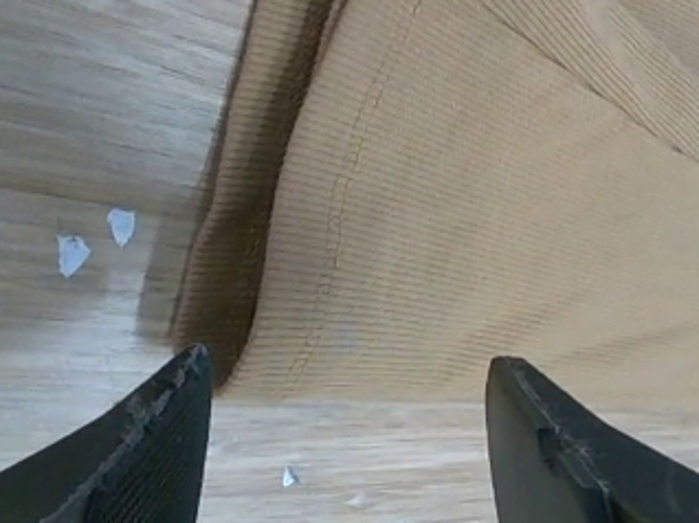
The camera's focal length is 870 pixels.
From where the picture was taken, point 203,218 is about 171 millimeters away.
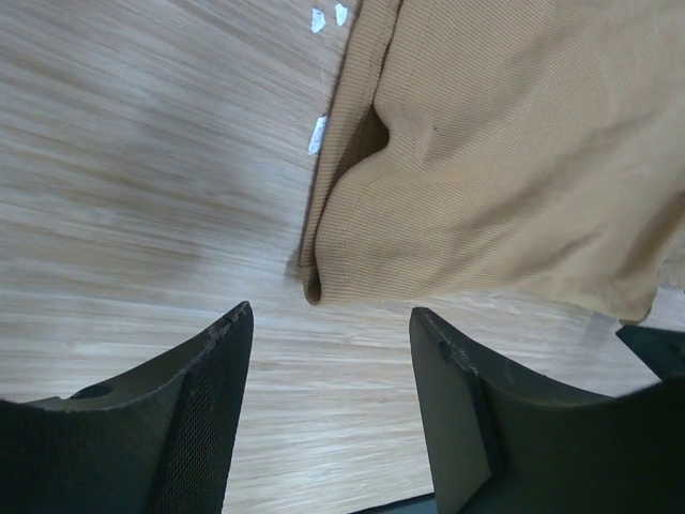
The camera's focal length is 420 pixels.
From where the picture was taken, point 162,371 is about 85 millimeters away.
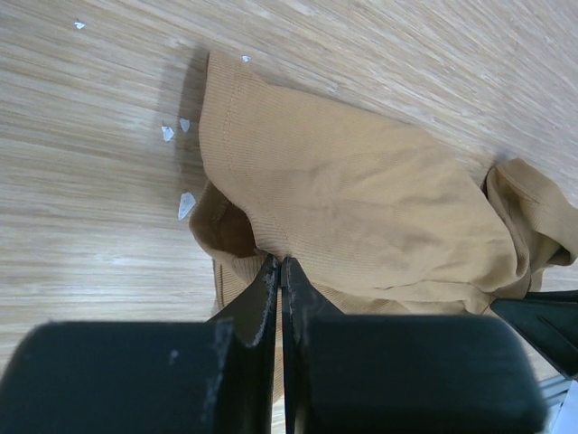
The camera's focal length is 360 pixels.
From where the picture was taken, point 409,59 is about 262 millimeters away.
